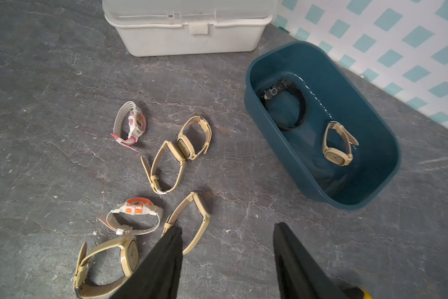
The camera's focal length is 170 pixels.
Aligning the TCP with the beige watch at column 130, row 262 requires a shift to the left.
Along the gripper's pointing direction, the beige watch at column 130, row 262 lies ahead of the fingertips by 0.057 metres.
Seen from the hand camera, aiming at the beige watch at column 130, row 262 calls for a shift down.
